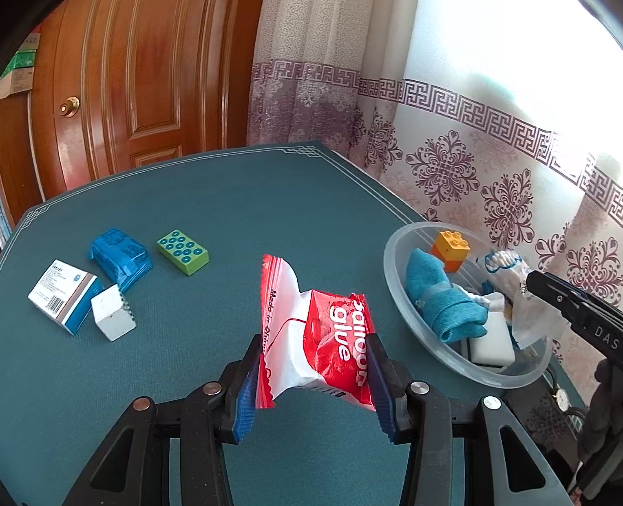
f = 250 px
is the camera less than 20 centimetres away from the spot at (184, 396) Yes.
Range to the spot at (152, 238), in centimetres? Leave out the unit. 26
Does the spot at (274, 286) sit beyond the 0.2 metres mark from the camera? No.
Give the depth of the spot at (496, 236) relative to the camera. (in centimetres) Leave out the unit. 32
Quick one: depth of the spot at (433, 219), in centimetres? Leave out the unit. 45
